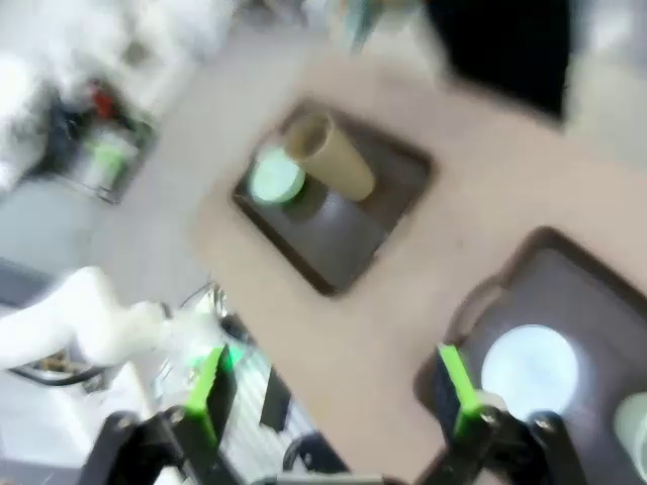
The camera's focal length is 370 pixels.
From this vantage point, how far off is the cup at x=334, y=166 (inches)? Depth: 20.3 inches.
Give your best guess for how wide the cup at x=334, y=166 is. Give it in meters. I'd put it at 0.074 meters.
